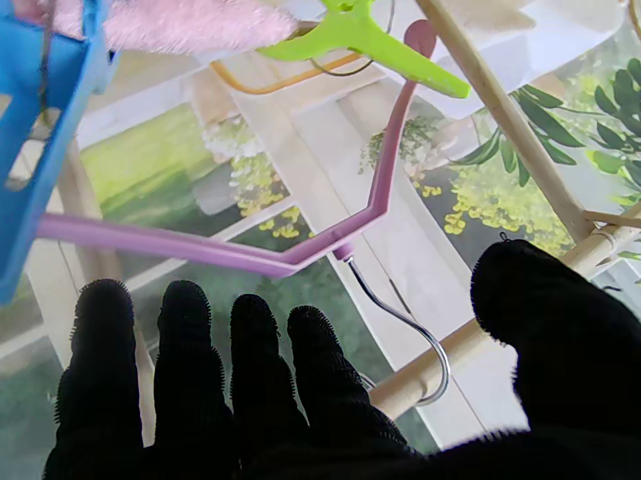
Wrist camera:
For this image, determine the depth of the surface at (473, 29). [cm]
51.8
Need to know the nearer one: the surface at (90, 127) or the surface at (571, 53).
surface at (90, 127)
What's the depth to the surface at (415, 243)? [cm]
43.1
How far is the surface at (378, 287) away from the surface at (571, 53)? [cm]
42.6
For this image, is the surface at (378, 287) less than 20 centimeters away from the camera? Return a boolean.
False
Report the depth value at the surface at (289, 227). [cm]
42.0
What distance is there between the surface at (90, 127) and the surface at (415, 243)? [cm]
42.4
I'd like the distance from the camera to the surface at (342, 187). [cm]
43.8
